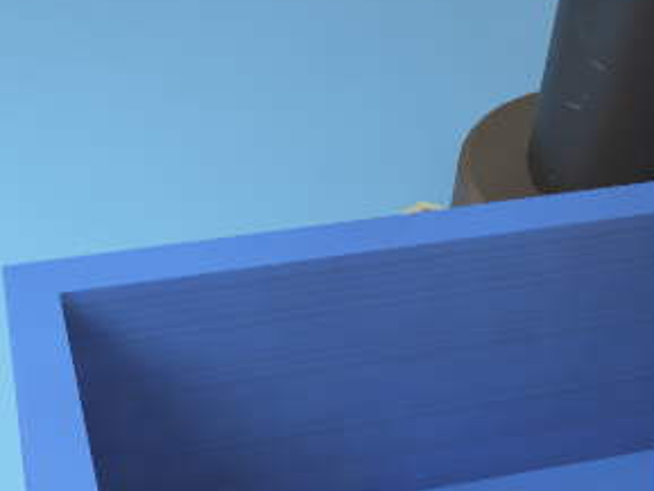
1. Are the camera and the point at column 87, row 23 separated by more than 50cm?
yep
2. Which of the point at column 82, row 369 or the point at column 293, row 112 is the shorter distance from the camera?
point at column 82, row 369
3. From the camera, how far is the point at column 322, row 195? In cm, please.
61.9
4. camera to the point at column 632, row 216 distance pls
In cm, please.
43.3
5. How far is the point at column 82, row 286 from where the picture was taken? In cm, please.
39.3
